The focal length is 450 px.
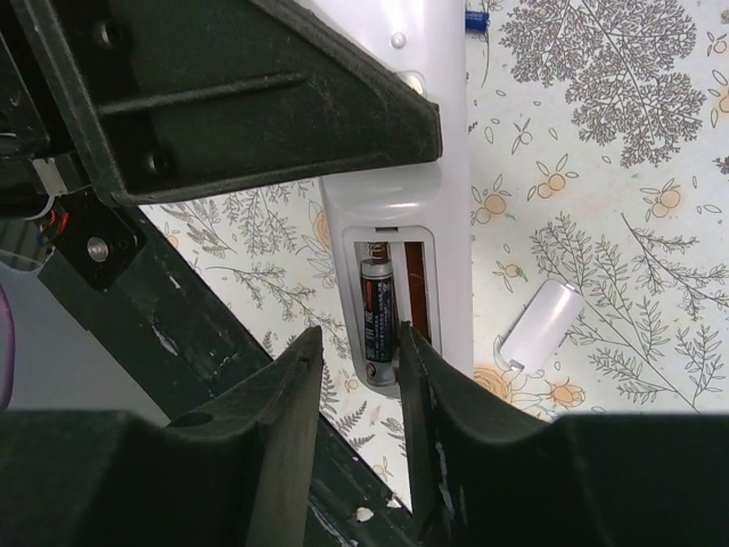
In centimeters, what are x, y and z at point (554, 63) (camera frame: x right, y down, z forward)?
(10.5, -11.9, 24.5)

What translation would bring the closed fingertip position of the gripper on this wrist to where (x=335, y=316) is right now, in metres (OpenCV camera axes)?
(-0.020, 0.008, 0.170)

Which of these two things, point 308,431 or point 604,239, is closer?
point 308,431

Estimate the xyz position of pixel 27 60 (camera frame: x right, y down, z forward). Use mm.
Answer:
(-78, -50, 103)

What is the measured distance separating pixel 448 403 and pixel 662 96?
242mm

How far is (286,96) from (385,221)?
0.04m

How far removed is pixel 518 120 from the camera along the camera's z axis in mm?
257

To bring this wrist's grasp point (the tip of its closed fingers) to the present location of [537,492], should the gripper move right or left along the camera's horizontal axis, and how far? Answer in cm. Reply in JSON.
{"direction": "right", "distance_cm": 1.7}

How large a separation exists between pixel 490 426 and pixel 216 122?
94 mm

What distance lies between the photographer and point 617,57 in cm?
23.7

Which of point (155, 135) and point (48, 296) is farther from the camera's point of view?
point (48, 296)

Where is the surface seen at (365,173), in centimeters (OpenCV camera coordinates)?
(0.0, -2.9, 12.4)

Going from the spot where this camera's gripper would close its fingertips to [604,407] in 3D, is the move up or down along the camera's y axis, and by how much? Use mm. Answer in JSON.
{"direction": "down", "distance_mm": 64}

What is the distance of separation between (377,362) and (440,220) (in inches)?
2.24

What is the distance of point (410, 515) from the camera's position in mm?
349

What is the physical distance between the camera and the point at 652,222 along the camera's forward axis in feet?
0.83

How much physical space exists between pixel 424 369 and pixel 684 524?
0.07 m

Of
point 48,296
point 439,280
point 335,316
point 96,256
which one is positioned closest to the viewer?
point 439,280

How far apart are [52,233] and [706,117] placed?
455 mm

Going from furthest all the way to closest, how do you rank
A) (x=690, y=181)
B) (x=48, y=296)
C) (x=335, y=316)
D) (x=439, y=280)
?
1. (x=48, y=296)
2. (x=335, y=316)
3. (x=690, y=181)
4. (x=439, y=280)

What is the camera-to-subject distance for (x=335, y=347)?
325mm

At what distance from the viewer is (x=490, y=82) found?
256 mm

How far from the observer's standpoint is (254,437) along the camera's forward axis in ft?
0.20

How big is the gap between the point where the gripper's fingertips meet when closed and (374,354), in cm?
0.9

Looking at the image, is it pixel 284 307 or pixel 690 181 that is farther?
pixel 284 307

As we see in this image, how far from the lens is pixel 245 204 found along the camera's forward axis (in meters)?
0.32

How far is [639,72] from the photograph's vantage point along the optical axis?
0.774 feet
